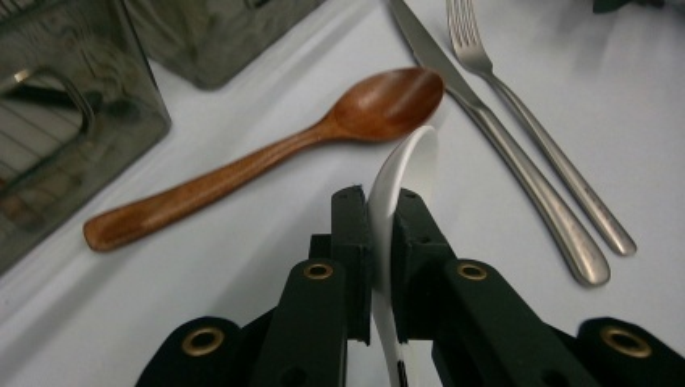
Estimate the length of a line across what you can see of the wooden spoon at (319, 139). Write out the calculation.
Actual span ≈ 18.2 cm
Opposite edges: (96, 250), (440, 79)
Apparent span = √((440 − 96)² + (250 − 79)²) = 384 px
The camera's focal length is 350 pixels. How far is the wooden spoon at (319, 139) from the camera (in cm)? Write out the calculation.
Distance = focal length × actual span ÷ apparent span = 350 × 18.2 ÷ 384 = 16.6 cm
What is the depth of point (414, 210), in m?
0.09
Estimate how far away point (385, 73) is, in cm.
19.7
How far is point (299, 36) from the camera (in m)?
0.22
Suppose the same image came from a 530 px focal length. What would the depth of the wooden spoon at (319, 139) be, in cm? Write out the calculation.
Distance = focal length × actual span ÷ apparent span = 530 × 18.2 ÷ 384 = 25.1 cm
